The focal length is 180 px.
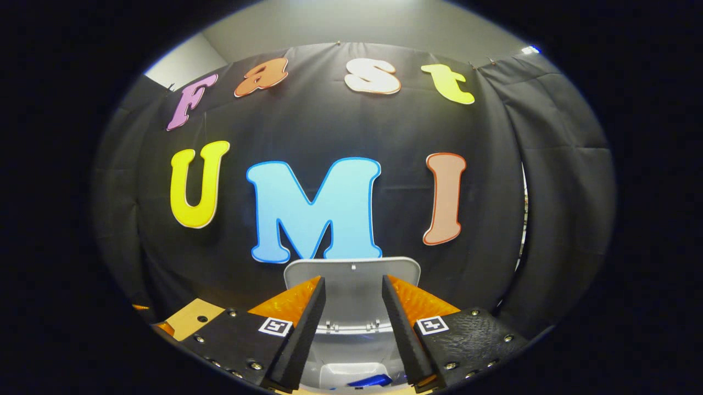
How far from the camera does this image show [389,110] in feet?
1.401

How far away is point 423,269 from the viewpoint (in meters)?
0.463

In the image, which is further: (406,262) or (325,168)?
(325,168)

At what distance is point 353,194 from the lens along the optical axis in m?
0.401

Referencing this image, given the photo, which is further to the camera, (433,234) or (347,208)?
(433,234)

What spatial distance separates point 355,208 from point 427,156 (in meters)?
0.253

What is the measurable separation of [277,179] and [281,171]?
25mm

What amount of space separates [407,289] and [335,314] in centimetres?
18.4

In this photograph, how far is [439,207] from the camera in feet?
1.448

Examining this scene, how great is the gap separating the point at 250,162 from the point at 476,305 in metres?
1.004

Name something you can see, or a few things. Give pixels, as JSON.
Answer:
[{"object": "upright lid", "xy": [351, 285]}]

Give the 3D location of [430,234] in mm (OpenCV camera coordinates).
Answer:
(215, 100, 444)

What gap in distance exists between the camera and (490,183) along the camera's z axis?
45.6 cm

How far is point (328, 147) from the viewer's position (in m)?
0.411

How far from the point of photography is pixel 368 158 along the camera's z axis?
0.408m

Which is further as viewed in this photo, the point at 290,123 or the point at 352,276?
the point at 290,123

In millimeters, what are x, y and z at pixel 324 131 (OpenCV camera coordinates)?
(-72, -205, 411)

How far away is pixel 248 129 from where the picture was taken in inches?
15.39
